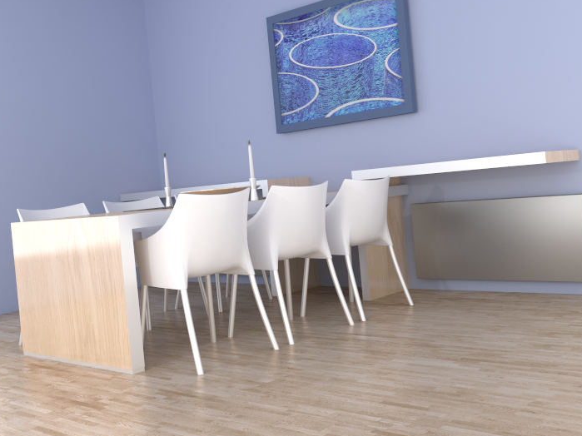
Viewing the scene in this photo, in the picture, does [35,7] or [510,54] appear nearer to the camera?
[510,54]

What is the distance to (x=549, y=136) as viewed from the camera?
433 centimetres

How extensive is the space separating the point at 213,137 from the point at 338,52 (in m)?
1.55

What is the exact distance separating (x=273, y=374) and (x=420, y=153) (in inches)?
91.3

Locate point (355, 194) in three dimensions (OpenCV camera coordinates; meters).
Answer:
(0.36, -0.13, 4.17)

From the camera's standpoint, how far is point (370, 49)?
5.04 meters

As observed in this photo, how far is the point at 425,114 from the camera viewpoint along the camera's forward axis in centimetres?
488

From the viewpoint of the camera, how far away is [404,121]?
16.4ft

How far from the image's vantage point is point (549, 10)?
4254 mm

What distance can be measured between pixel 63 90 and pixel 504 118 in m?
3.63

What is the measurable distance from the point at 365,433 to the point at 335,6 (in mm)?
3637

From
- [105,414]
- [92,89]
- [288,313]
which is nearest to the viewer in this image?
[105,414]

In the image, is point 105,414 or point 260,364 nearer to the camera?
point 105,414

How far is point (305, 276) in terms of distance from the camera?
4.40 metres

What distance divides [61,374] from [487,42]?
3.11 meters

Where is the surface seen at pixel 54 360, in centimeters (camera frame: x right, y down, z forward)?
(-121, 73, 380)

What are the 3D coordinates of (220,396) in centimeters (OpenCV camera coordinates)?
(-27, 68, 286)

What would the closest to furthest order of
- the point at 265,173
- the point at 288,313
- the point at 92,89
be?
the point at 288,313 < the point at 265,173 < the point at 92,89

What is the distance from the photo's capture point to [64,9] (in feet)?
20.3

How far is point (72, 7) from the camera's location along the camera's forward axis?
6.23 meters

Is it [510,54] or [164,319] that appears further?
[164,319]

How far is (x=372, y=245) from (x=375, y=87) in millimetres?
1107

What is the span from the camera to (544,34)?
14.1 ft
